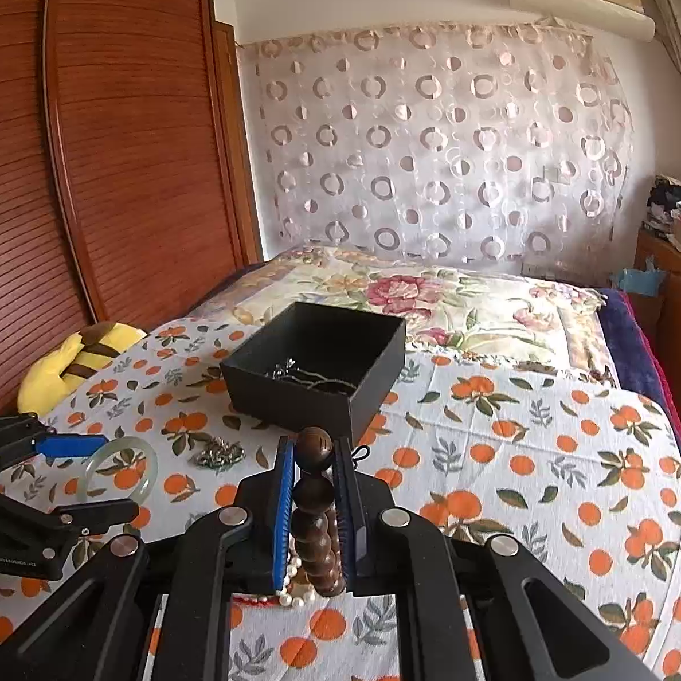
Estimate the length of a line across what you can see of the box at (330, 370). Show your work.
True size ≈ 14.4 cm
Edges: (237, 350), (392, 384)
Apparent size = √((392 − 237)² + (384 − 350)²) = 159 px
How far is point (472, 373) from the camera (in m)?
0.331
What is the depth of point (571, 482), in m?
0.206
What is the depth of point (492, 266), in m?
1.856
